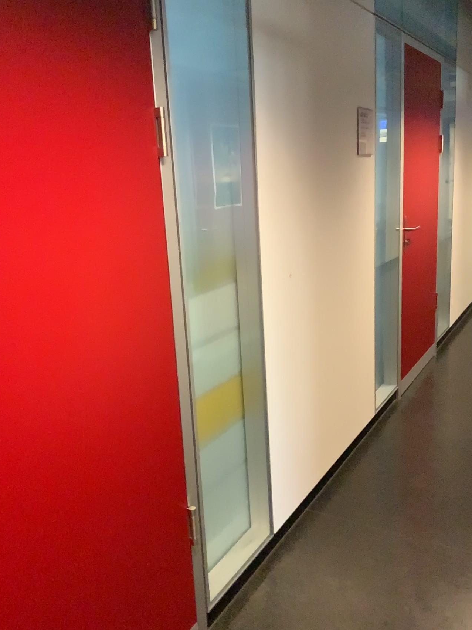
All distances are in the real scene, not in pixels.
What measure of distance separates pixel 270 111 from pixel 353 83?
2.82 ft

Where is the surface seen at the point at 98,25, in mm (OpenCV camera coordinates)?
(-308, -646, 1301)

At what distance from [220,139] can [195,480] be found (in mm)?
1090

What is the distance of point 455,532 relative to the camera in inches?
92.8

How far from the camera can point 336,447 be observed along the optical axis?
290cm

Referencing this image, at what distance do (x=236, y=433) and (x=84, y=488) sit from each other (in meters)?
0.88

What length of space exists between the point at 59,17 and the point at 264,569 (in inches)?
76.0

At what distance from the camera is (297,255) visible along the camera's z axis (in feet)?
7.46

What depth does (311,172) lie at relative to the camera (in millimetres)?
2350

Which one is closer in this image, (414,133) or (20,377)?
(20,377)

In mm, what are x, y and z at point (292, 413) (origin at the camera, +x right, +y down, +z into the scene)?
(222, 390, 2339)

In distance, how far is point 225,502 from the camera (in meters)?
2.17

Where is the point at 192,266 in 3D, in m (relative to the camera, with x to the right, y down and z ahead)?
(-0.14, -0.16, 1.89)

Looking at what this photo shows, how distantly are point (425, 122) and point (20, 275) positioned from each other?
10.9ft

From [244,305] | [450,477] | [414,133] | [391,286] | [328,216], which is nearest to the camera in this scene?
[244,305]

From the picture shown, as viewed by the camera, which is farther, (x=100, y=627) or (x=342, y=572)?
(x=342, y=572)

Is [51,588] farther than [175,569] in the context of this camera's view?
No

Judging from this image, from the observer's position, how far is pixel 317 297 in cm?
251

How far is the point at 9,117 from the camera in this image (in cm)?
112

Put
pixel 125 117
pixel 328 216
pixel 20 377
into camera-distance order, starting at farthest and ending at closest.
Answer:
pixel 328 216 > pixel 125 117 > pixel 20 377

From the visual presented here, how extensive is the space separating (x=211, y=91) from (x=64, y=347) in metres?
1.02

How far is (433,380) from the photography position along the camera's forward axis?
4.05m

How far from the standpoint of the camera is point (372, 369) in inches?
128
